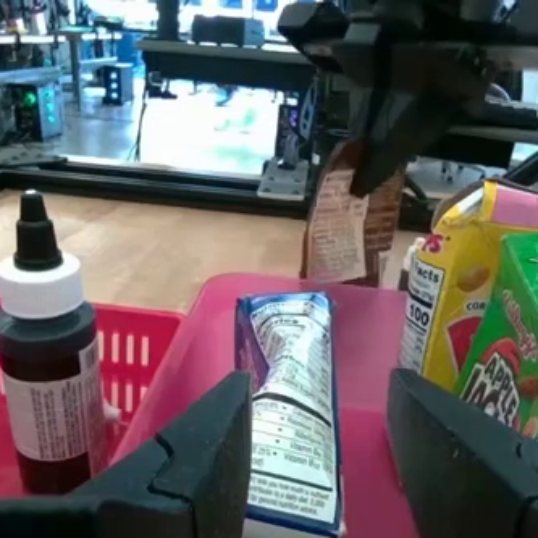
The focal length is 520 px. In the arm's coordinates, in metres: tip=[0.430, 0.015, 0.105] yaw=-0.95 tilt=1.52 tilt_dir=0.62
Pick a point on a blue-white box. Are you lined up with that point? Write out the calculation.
Blue-white box: at (285, 424)
Spot straight below the gripper: (300, 511)
Offset right in the picture ≈ -0.005 m
Offset up in the picture ≈ 0.023 m
Picture right, in the arm's axes = (cos(yaw), sin(yaw)) = (cos(-0.95), sin(-0.95)) = (0.582, -0.813)
Picture up, in the arm's axes = (-sin(yaw), cos(yaw)) = (0.813, 0.582)
Move = offset right · picture right + offset up · picture up = -0.005 · (0.582, -0.813) + 0.023 · (0.813, 0.582) = (0.016, 0.017) m
Goal = tip + move = (0.430, 0.015) + (0.016, 0.017) = (0.446, 0.032) m
Length of the move = √(0.016² + 0.017²) = 0.023 m
Lined up (within 0.02 m)? 0.023 ≥ 0.02, so no
